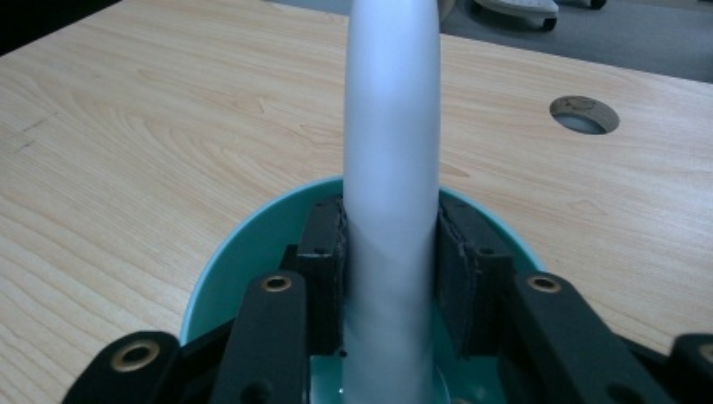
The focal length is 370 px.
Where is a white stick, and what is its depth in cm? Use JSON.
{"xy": [392, 108], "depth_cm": 8.5}
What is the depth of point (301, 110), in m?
0.30
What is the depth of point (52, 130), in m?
0.30
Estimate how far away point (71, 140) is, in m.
0.29
